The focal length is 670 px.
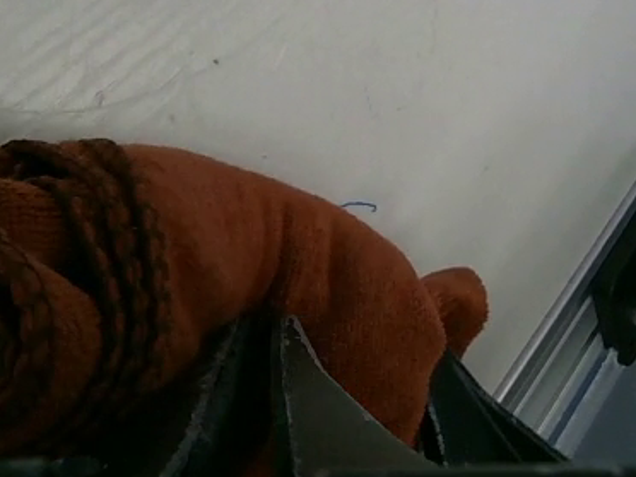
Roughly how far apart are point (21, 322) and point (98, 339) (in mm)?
12

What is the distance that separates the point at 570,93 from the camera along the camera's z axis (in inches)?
11.35

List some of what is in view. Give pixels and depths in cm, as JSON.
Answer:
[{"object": "rust-brown towel", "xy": [255, 260], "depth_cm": 13.0}]

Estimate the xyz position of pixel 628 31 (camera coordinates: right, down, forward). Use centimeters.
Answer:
(14.6, -9.8, 31.4)

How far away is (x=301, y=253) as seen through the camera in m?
0.138

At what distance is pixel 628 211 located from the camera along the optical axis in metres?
0.350

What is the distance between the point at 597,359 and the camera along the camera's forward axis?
35.9 centimetres

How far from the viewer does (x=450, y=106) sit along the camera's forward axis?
23.2 cm

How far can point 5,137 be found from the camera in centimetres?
13.3

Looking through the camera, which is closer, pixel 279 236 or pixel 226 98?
pixel 279 236

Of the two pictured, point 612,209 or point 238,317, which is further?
point 612,209

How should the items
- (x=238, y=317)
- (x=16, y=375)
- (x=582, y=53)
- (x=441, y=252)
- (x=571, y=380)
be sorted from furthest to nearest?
(x=571, y=380)
(x=582, y=53)
(x=441, y=252)
(x=238, y=317)
(x=16, y=375)

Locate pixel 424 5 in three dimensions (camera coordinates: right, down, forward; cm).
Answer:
(3.4, -7.5, 21.2)

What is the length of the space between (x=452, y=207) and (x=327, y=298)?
0.385 ft

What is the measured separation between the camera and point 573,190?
12.22 inches

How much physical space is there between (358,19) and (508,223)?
121 millimetres

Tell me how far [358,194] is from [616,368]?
24.2cm

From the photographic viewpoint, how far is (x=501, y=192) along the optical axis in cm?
26.7
